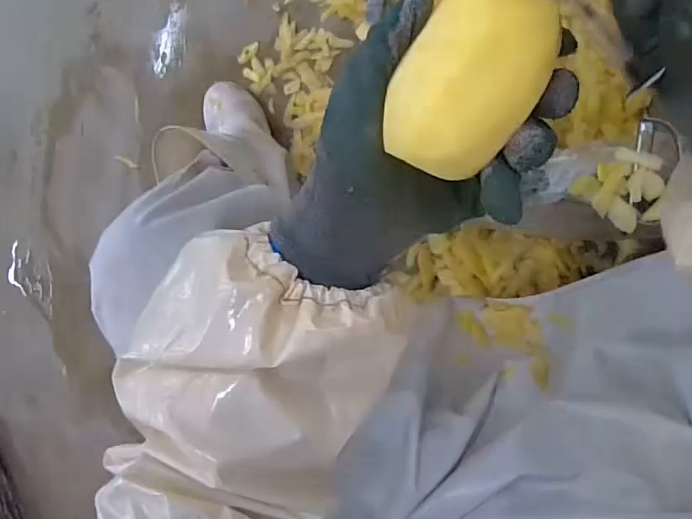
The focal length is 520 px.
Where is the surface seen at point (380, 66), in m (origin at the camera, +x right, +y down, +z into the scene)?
(0.013, -0.086, 0.221)

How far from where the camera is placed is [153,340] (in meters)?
0.271

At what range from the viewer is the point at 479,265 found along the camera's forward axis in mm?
683

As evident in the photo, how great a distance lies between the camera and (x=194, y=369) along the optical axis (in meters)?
0.257

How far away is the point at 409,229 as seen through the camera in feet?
0.829

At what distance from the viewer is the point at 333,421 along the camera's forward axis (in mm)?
282

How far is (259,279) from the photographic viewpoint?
0.817ft

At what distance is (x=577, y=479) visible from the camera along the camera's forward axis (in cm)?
32.4

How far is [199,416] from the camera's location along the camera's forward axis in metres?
0.258

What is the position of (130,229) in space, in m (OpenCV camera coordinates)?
(-0.151, -0.018, 0.338)

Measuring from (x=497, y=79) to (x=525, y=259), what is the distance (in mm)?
511

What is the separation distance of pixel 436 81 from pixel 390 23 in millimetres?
41

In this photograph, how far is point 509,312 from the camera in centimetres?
55.8

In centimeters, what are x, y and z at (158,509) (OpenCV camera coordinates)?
(-10.9, 13.7, 25.0)
